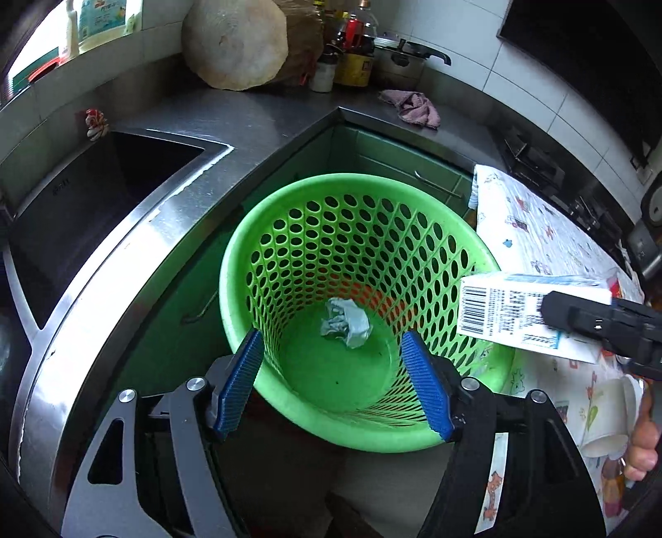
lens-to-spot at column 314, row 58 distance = 41.2 centimetres
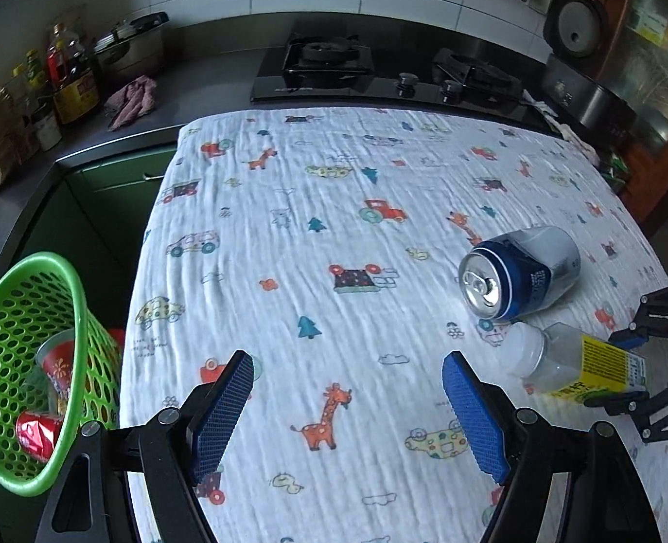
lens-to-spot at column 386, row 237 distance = 27.2 centimetres
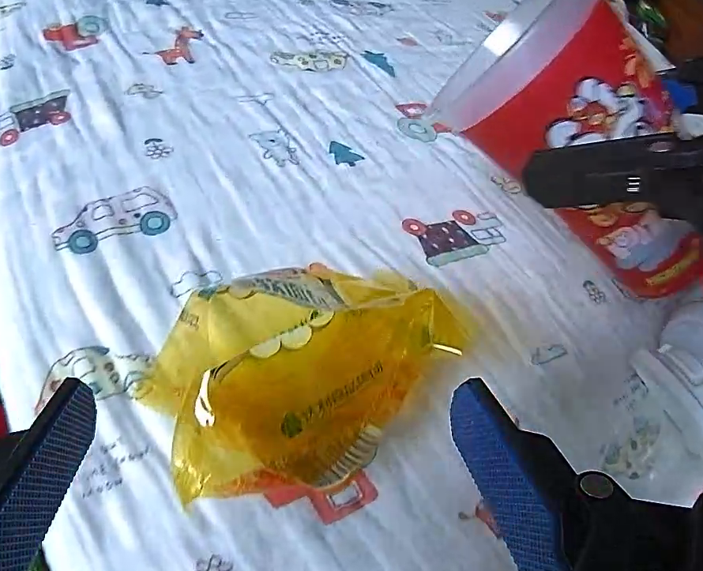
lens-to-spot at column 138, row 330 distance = 16.5 centimetres
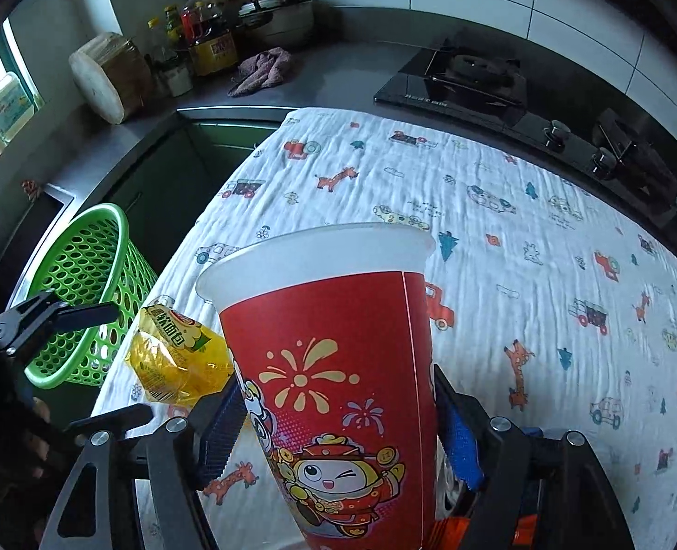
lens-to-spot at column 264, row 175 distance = 29.6 centimetres
